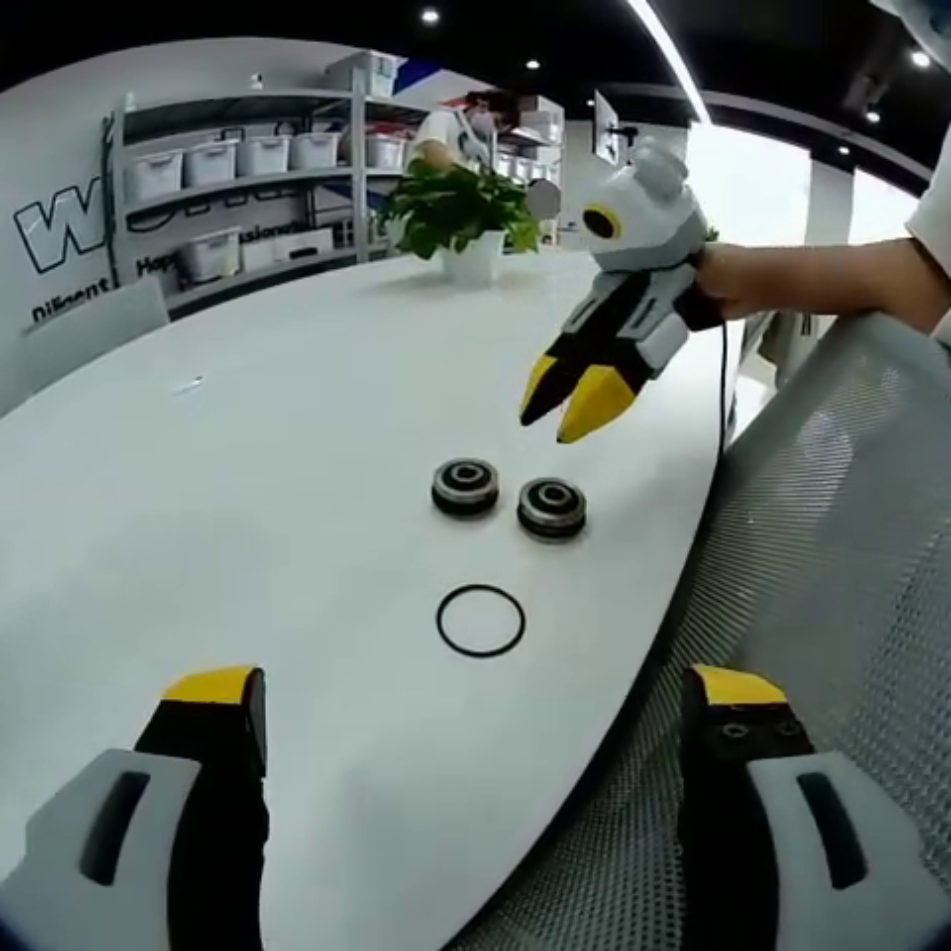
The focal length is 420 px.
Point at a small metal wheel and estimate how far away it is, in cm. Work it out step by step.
Location: (466, 484)
Endpoints: (432, 488), (498, 488)
Size in the image = 498 - 432 = 66 px
Physical size ≈ 4.1 cm
Distance = focal length * physical size / size in the image = 420 * 4.1 / 66 = 26.1 cm
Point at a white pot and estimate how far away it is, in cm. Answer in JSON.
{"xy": [470, 268], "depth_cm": 84.5}
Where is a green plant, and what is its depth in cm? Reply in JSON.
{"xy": [448, 209], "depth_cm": 74.5}
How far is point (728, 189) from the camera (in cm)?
362.1
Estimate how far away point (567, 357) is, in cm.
26.7
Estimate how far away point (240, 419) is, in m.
0.367
